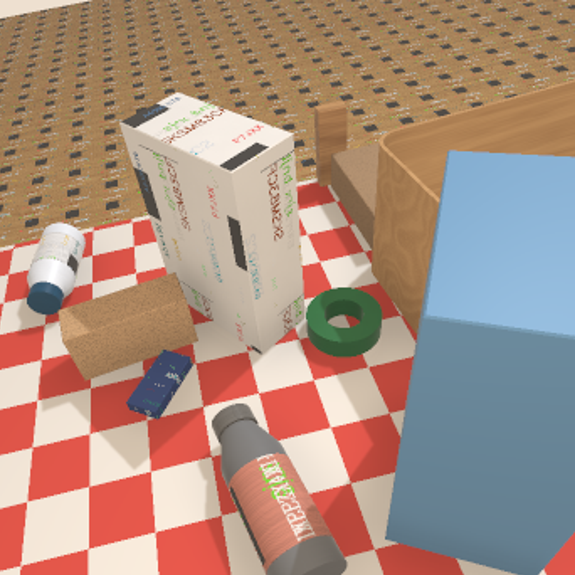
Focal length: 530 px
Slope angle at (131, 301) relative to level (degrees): 0
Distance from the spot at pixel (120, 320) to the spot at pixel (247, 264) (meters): 0.12
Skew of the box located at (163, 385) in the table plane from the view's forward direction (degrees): 25
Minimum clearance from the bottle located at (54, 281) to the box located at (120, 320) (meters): 0.05
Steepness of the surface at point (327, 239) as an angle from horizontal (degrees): 0
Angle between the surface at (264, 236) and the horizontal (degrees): 90
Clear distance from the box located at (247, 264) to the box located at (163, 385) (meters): 0.04
